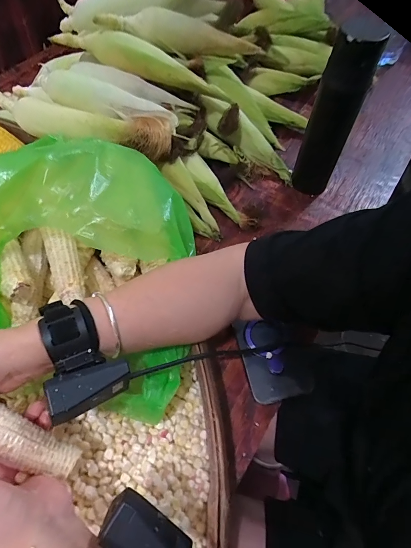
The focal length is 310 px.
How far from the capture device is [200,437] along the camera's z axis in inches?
13.84

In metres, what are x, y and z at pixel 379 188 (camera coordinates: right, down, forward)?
(0.324, -0.159, 0.585)

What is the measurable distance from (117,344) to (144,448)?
12.8 centimetres

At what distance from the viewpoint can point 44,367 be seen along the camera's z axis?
0.897 feet

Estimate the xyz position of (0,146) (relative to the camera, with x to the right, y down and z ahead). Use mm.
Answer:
(-334, -208, 512)

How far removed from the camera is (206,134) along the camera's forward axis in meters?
0.573

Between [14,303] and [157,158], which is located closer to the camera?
[14,303]

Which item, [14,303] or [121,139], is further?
[121,139]

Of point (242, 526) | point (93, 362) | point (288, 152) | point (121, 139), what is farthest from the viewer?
point (288, 152)

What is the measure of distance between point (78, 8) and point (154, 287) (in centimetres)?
53.9

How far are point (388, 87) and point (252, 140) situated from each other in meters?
0.457

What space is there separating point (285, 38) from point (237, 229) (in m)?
0.590

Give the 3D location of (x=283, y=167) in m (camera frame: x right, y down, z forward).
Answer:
(0.144, -0.198, 0.586)

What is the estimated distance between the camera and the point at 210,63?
0.564 meters

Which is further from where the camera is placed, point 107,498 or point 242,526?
point 242,526

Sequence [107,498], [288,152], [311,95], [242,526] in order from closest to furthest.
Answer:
1. [107,498]
2. [242,526]
3. [288,152]
4. [311,95]

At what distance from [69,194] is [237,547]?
1.374 ft

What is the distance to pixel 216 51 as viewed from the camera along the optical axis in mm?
588

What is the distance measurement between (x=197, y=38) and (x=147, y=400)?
2.006ft

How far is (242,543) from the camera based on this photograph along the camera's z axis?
34.6cm

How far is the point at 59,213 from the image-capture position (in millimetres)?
320

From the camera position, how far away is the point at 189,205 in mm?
508

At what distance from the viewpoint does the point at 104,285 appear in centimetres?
37.8
